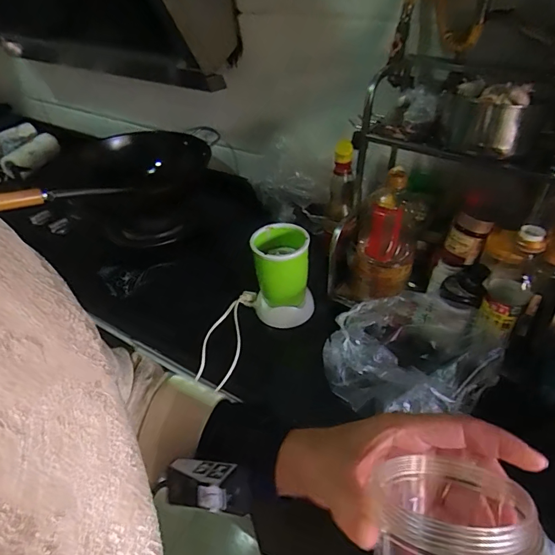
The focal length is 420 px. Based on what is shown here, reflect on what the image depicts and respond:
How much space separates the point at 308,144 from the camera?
0.83 m

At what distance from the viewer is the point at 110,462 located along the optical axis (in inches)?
9.18

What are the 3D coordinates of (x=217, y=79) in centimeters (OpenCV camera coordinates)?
(-11.7, -38.6, 82.2)

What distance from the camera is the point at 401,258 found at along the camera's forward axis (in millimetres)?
723

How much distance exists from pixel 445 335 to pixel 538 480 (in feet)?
0.92

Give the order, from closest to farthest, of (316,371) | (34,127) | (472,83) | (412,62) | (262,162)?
(472,83), (412,62), (316,371), (262,162), (34,127)

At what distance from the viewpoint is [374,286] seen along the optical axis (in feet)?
2.47

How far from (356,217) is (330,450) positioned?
574mm

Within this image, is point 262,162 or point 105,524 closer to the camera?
point 105,524

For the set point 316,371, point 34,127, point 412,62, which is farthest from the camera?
point 34,127

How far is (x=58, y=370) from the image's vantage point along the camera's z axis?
0.716 ft

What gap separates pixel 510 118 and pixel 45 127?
52.98 inches

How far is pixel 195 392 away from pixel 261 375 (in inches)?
17.83

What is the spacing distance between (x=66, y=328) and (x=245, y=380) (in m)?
0.63

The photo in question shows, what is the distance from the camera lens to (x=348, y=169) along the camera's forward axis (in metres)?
0.77

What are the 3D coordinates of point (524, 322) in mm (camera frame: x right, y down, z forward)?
(391, 72, 668)

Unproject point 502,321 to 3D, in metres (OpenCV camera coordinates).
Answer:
(0.334, 0.065, 0.626)

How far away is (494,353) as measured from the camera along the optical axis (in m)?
0.59

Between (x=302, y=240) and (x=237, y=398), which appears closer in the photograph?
(x=302, y=240)

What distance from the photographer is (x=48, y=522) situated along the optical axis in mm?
201

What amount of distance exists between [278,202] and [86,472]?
758mm

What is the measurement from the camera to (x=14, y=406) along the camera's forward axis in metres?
0.20
